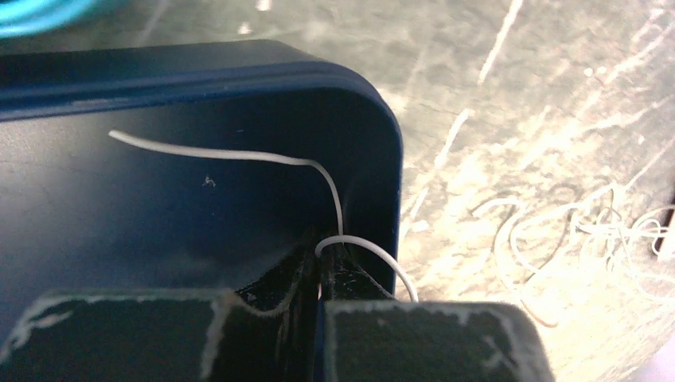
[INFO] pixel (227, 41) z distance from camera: 10.9 cm
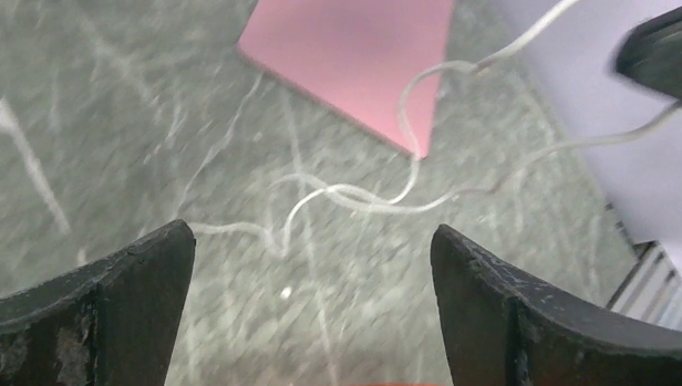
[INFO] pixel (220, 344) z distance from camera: 33.5 cm
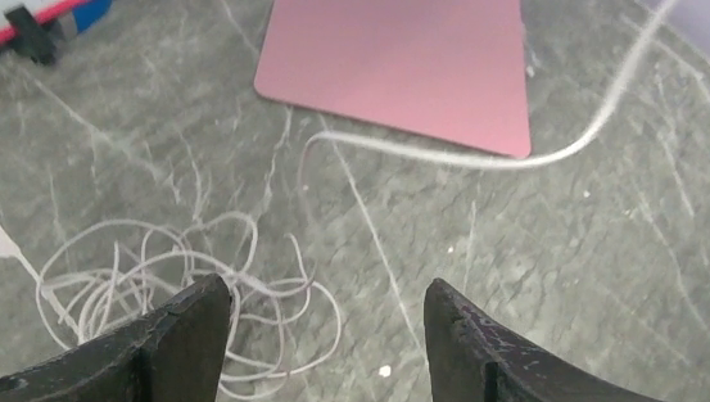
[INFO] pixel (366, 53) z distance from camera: 44.6 cm
